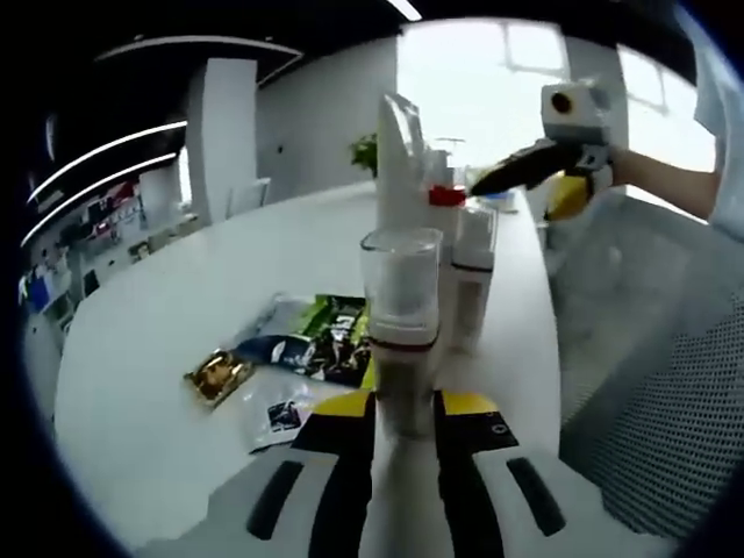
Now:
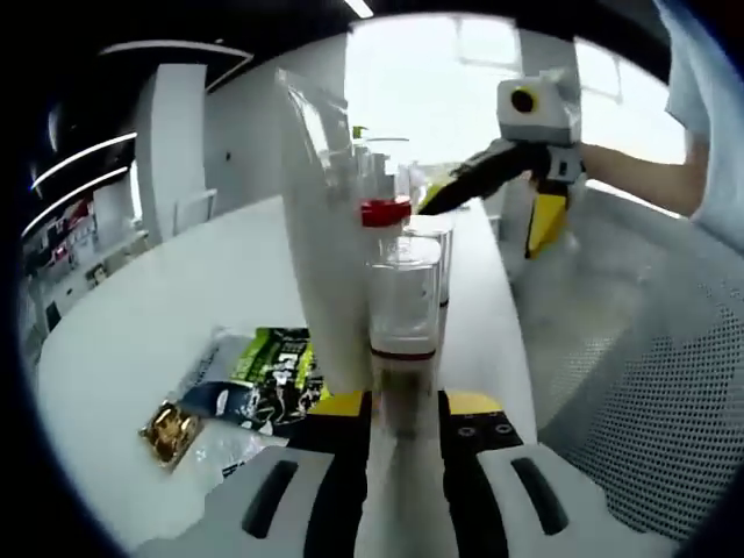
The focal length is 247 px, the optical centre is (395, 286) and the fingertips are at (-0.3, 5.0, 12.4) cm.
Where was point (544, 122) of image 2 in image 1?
[579, 122]
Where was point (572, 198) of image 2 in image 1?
[597, 185]
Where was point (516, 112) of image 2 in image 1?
[556, 112]
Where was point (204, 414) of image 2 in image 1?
[258, 361]
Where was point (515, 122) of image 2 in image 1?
[555, 121]
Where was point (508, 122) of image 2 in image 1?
[549, 121]
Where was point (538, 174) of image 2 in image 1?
[569, 165]
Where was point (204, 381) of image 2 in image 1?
[261, 334]
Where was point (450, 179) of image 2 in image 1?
[498, 166]
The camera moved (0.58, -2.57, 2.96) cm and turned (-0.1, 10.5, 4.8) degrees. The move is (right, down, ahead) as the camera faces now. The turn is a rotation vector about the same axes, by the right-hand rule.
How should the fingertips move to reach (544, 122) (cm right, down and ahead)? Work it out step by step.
In image 1: (579, 122)
Lens distortion: too large to triangulate
Depth ≈ 14.7 cm
Right of the camera ≈ 12.8 cm
Down from the camera ≈ -14.0 cm
From the fingertips = (right, down, depth) − fingertips = (12.8, -14.0, 14.7) − (-0.3, 5.0, 12.4) = (13.1, -19.0, 2.3) cm
Between the fingers? no
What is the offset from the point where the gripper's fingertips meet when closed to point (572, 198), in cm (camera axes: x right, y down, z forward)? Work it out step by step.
In image 1: (597, 185)
Lens distortion: too large to triangulate
Depth ≈ 13.4 cm
Right of the camera ≈ 12.6 cm
Down from the camera ≈ -6.3 cm
From the fingertips = (right, down, depth) − fingertips = (12.6, -6.3, 13.4) − (-0.3, 5.0, 12.4) = (12.9, -11.3, 1.0) cm
Between the fingers? no
